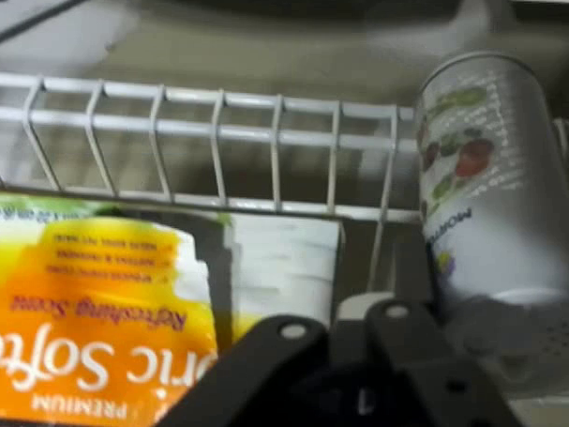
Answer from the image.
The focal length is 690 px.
What is the depth value of point 495,196? (Unit: millimeters) No need to be exact.
Answer: 154
Please verify whether the lens is less than 230 mm from the silver-white shaker can located at 494,172. True or false?
Answer: True
Now determine: point 202,39 or the orange fabric softener box located at 45,341, which is farther from the camera?
Answer: point 202,39
Range to point 344,23? (Unit: millimeters) No need to be exact.
Answer: 814
Quick one: depth of point 467,207? (Unit: millimeters) No need to be exact.
Answer: 156
What distance is point 39,400 from the camera at? (Unit: millimeters) No need to be exact.
Answer: 260
